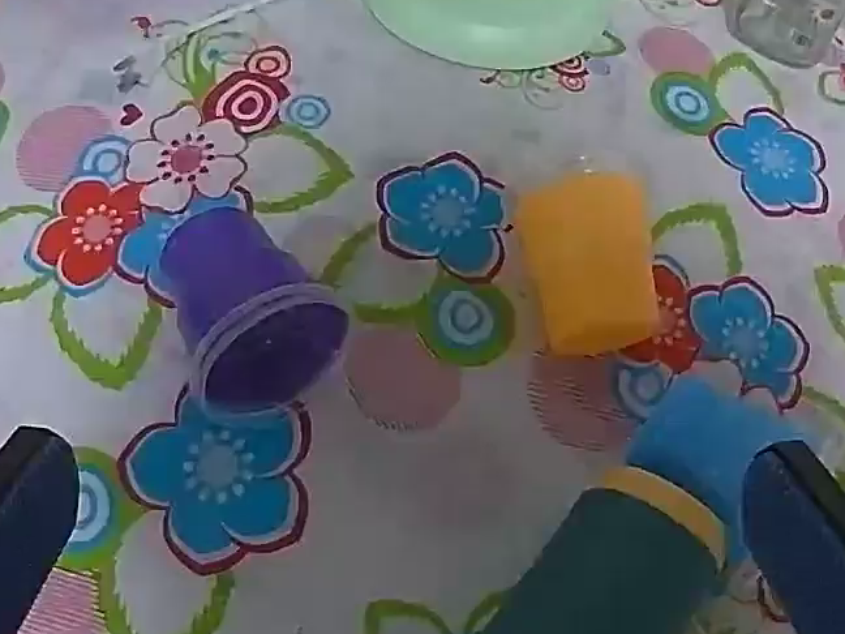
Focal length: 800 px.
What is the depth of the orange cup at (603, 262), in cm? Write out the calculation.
Actual span ≈ 5.9 cm
Opposite edges: (526, 272), (651, 256)
Apparent span = √((651 − 526)² + (272 − 256)²) = 126 px
Distance from the camera = focal length × actual span ÷ apparent span = 800 × 5.9 ÷ 126 = 37.5 cm
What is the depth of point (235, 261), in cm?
32.6
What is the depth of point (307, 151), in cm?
45.2
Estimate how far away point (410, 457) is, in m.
0.347
